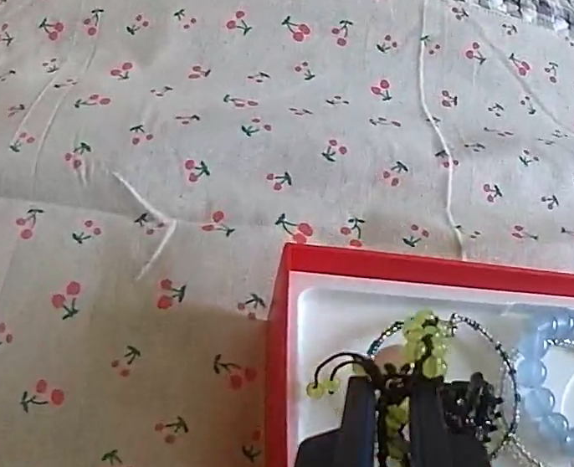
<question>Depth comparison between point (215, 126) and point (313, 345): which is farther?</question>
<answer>Point (215, 126)</answer>
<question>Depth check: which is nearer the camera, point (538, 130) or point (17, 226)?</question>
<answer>Point (17, 226)</answer>
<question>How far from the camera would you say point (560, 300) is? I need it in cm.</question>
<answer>18.8 centimetres</answer>
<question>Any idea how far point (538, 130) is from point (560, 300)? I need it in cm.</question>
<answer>16.5 centimetres</answer>
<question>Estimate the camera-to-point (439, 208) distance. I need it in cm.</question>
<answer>25.3 centimetres</answer>
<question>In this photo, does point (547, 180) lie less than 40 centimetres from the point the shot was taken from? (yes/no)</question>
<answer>Yes</answer>
